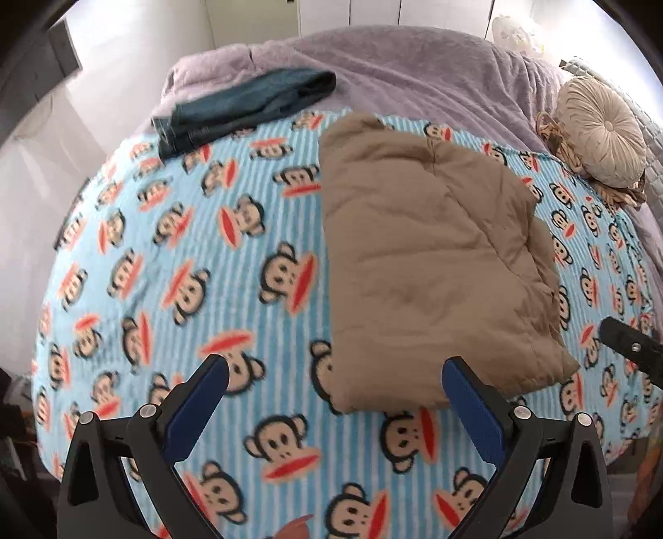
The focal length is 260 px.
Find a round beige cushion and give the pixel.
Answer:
[600,128]

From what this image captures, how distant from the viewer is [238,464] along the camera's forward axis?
0.220m

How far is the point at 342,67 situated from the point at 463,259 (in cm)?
77.4

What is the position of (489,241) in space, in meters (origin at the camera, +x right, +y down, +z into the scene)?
(0.152, -0.041, 0.213)

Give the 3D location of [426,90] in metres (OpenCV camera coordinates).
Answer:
(0.278, -0.579, 0.572)

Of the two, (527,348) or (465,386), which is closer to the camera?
(465,386)

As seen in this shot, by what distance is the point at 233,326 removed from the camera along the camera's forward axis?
0.942 feet

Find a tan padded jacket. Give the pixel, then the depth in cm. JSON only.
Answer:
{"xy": [431, 257], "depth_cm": 20.8}

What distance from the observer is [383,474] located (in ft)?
0.721

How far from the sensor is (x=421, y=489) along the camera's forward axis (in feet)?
0.677

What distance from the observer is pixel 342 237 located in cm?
24.3

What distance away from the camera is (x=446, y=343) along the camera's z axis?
179 millimetres

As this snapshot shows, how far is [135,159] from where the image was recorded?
16.43 inches

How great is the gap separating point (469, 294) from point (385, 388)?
0.334 feet

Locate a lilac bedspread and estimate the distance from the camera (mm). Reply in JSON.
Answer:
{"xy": [414, 70], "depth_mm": 601}

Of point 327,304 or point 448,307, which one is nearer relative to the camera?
point 448,307

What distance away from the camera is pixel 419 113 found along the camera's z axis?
51.5cm

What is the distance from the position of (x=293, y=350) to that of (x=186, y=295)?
16.4 centimetres

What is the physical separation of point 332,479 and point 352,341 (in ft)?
0.543

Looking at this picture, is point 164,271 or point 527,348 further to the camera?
point 164,271

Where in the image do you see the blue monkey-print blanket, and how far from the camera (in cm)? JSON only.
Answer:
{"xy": [186, 257], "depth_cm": 32.4}
